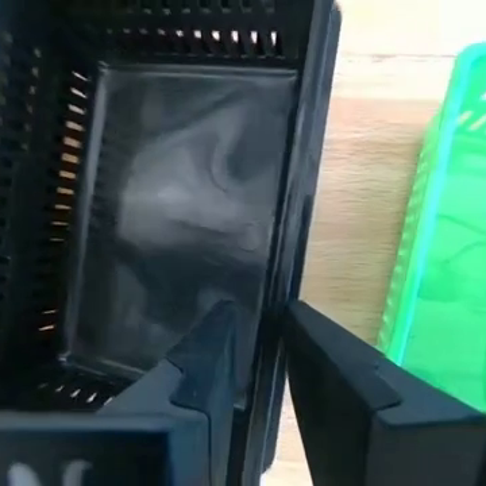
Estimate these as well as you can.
Question: Does forward motion of 5 cm put the gripper's fingertips on the near side of the point level with the black basket located at <143, 119>? (Y/N)
Answer: Y

Question: Would the fingers be to the right of the black basket located at <143, 119> in this picture? (Y/N)
Answer: Y

